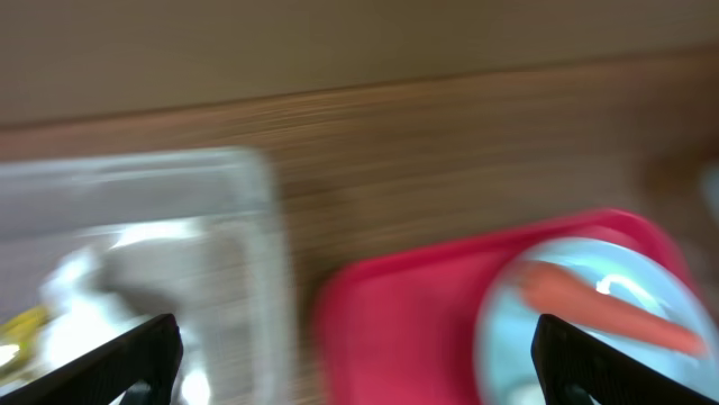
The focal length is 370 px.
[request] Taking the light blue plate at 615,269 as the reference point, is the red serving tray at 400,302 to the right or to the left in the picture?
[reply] left
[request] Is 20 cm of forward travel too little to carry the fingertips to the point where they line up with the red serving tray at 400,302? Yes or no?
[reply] No.
